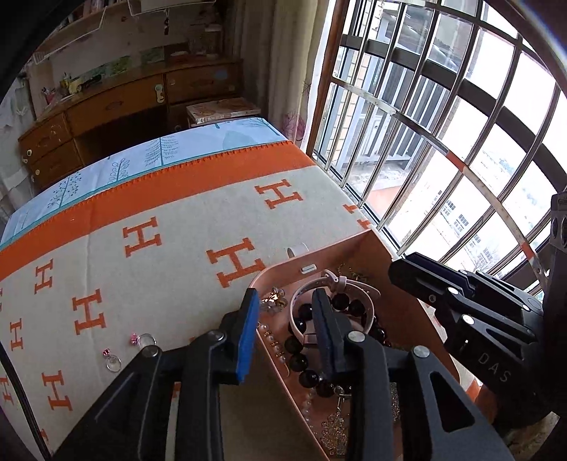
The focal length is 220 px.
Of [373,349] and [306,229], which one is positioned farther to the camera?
[306,229]

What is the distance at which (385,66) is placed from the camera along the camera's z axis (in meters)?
0.438

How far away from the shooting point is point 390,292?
179mm

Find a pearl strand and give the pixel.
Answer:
(273, 340)

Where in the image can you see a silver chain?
[335,432]

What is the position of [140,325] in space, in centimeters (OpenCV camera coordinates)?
(-12.8, 7.7, 15.6)

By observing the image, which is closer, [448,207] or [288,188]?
[288,188]

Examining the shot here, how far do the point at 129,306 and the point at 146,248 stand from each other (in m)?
0.066

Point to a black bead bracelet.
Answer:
(297, 361)

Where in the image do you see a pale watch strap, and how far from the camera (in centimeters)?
(354, 283), 17.4 centimeters

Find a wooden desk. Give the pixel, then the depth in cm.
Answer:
(124, 103), 60.5 cm

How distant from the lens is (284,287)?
18.8 centimetres

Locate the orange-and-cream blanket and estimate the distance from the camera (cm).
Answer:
(177, 198), 24.9 cm

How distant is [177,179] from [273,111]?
51.8cm

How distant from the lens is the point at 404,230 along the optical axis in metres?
0.634

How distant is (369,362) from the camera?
0.062 meters

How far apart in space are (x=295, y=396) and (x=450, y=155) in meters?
0.574

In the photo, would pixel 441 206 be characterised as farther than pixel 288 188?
Yes

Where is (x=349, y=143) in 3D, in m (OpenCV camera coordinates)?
(0.273, -0.398, 0.799)

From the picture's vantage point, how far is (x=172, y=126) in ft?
2.689

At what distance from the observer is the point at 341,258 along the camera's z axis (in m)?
0.202

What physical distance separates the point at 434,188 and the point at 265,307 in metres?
0.558

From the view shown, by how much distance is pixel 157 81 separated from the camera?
61.6 cm
